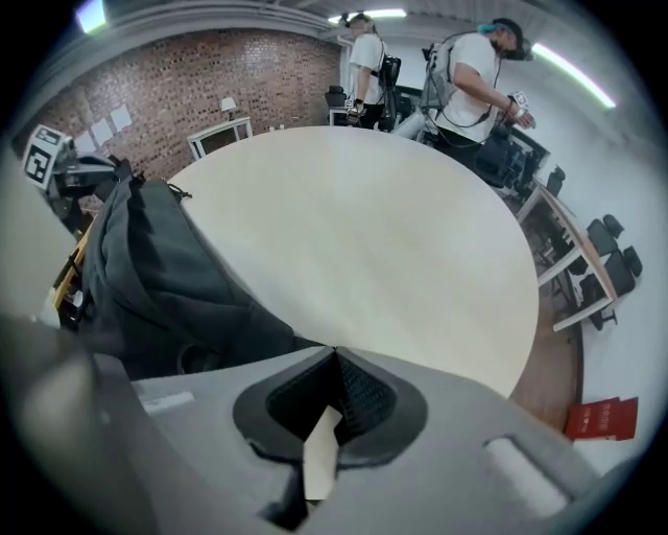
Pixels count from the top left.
The spot at pixel [272, 128] or the spot at pixel [247, 140], farther from camera?

The spot at pixel [272, 128].

Let me check the distance from the spot at pixel [272, 128] to the spot at pixel [247, 140]. Give it in m.

2.93 m.

